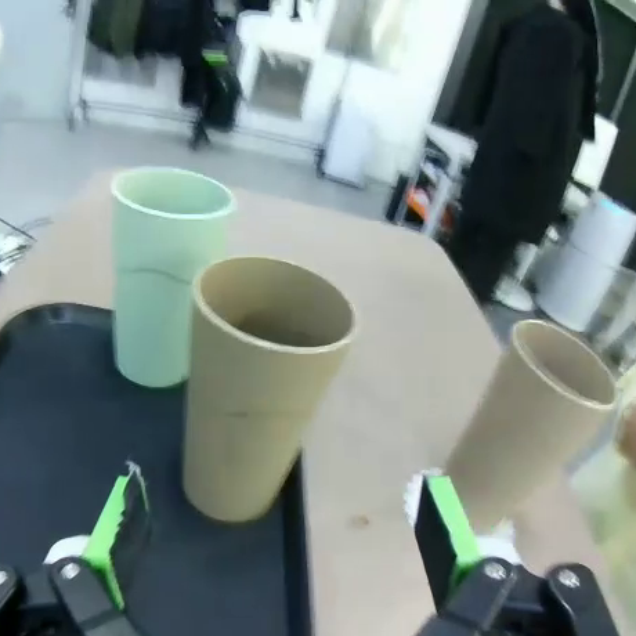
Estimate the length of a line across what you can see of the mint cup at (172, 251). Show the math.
True span ≈ 17.2 cm
Edges: (172, 167), (172, 385)
Span in pixels = 385 - 167 = 218 px
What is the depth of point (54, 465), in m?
0.32
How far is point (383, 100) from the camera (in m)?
3.58
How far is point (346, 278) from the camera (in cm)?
63.2
